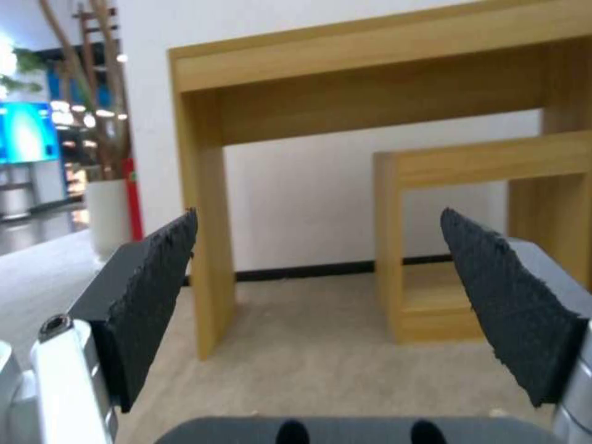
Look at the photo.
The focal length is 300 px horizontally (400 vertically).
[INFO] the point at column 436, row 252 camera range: 144.7 centimeters
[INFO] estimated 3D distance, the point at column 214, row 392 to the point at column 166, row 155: 101.3 centimeters
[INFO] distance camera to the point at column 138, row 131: 150.4 centimeters
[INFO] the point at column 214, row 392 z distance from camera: 82.6 centimeters
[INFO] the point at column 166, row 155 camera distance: 150.8 centimeters
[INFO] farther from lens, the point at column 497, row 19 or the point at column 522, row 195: The point at column 522, row 195
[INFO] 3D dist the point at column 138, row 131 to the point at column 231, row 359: 105.0 centimeters
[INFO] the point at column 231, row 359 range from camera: 95.9 centimeters
